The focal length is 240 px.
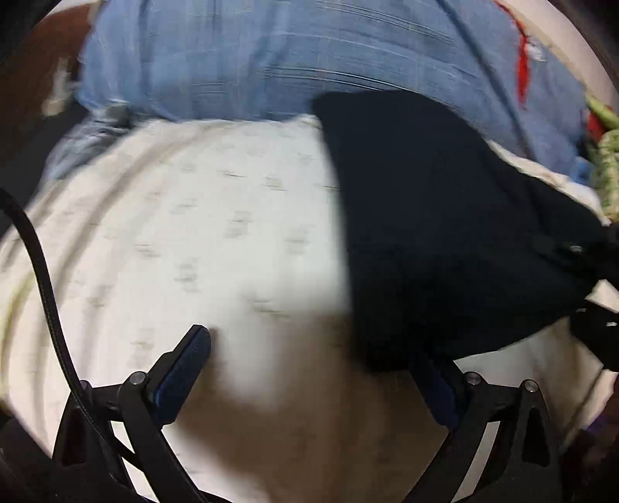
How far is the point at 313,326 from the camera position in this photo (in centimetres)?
14.1

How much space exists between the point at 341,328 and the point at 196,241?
0.130 meters

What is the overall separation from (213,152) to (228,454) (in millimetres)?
320

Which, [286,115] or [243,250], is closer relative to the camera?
[243,250]

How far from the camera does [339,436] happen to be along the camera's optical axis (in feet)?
0.340

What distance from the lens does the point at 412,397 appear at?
117 mm

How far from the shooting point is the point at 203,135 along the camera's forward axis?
1.049 ft

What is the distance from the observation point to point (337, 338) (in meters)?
0.137

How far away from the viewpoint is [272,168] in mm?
248

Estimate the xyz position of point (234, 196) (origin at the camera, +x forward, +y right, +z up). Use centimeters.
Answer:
(21.5, -6.8, 6.0)

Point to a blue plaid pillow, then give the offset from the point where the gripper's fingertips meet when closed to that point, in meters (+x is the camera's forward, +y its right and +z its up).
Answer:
(310, 62), offset (0.183, 0.007, 0.381)

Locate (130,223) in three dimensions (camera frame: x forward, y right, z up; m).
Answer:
(0.187, -0.172, 0.036)

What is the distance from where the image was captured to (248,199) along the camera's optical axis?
21.2 centimetres

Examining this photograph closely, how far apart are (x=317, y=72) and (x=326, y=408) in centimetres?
46.1

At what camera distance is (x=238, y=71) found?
12.44 inches

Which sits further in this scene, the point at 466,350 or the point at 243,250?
the point at 243,250

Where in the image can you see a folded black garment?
(445, 232)

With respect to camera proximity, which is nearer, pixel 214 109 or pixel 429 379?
pixel 429 379

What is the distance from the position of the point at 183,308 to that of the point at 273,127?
31.7 cm

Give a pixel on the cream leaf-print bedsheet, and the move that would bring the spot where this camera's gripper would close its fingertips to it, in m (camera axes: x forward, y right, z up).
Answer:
(201, 232), offset (0.055, -0.086, 0.058)
